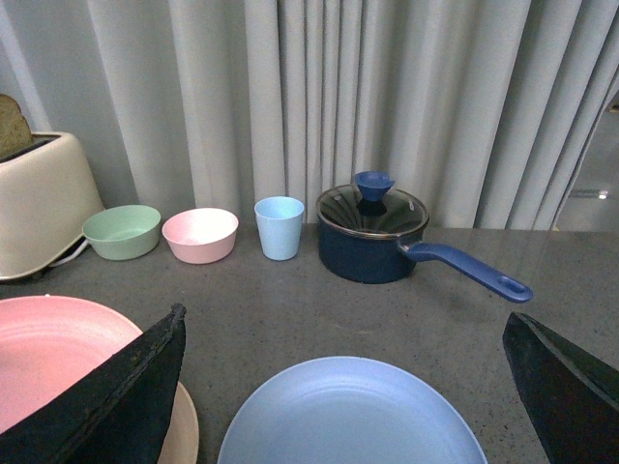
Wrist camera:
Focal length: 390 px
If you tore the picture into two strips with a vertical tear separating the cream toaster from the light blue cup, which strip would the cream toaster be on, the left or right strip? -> left
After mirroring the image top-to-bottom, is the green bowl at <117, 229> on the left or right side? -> left
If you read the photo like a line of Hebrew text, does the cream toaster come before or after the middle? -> after
